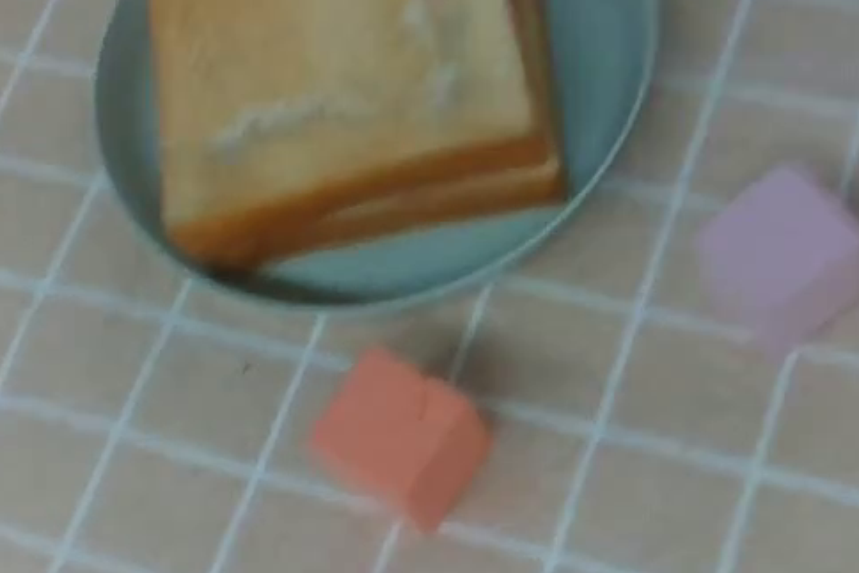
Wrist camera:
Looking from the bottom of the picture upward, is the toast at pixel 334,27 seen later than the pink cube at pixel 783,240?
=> yes
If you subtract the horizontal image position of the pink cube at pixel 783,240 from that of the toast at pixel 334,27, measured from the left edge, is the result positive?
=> no
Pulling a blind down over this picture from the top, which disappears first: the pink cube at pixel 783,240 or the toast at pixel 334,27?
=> the toast
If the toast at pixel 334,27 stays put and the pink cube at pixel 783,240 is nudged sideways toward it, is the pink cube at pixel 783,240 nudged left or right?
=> left
